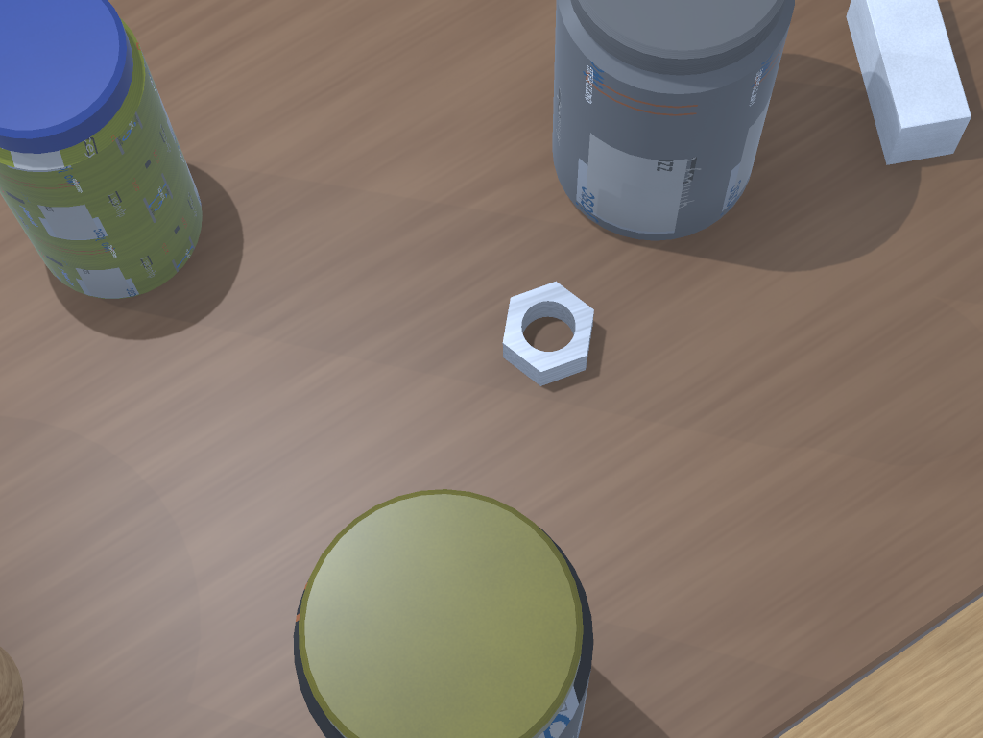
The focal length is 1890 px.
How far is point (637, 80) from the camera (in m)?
0.62
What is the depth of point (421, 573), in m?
0.55
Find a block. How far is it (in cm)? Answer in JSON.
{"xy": [909, 77], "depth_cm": 72.8}
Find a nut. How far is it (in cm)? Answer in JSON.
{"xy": [547, 307], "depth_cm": 72.4}
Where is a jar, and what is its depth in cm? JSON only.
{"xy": [443, 626], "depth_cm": 54.3}
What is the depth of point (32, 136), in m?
0.61
